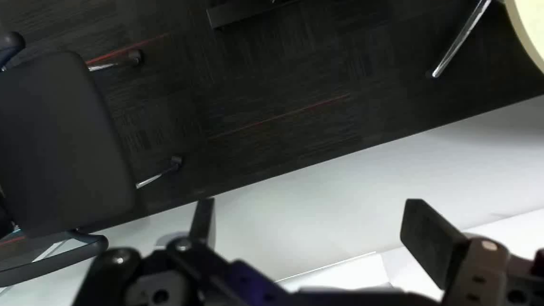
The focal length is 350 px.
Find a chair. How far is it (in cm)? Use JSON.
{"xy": [50, 148], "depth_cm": 104.0}
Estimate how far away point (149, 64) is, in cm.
139.0
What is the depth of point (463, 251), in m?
0.115
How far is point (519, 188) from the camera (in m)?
0.676
